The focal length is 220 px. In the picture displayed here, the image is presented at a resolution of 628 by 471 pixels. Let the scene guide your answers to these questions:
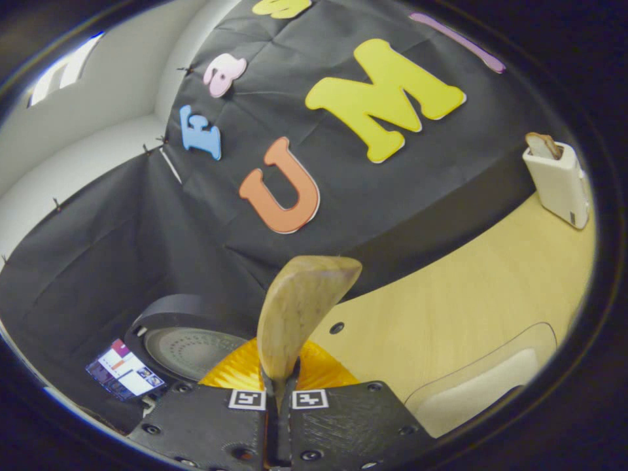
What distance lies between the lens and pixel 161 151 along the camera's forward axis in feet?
3.030

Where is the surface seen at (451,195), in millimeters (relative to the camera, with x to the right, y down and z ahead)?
(380, -130, 494)

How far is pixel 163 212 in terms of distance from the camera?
0.846 meters

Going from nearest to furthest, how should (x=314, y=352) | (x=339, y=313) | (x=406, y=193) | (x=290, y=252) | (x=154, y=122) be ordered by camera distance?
(x=314, y=352) → (x=406, y=193) → (x=339, y=313) → (x=290, y=252) → (x=154, y=122)

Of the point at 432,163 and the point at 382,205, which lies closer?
the point at 432,163

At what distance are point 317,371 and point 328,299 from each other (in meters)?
0.047

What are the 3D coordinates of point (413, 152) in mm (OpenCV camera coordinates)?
(269, -249, 488)

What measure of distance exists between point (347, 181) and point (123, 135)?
2137 millimetres

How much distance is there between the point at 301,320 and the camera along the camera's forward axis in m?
0.085

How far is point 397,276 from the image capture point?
2.312 feet

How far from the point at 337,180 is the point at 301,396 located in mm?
634

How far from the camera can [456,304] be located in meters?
0.381

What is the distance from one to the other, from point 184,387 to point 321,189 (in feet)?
2.188

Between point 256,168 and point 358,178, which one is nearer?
point 358,178

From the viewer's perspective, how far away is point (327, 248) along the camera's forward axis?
75.8 cm

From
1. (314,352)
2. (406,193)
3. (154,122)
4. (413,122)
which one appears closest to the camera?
(314,352)

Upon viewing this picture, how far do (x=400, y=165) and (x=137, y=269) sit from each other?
1.149m

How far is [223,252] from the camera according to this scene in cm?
93.8

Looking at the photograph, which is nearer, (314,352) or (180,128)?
(314,352)

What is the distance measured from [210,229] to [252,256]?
25.2 cm

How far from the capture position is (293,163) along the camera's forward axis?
2.217ft

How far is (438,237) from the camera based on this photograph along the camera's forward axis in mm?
577

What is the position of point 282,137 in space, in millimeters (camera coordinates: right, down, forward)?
(-90, -372, 645)
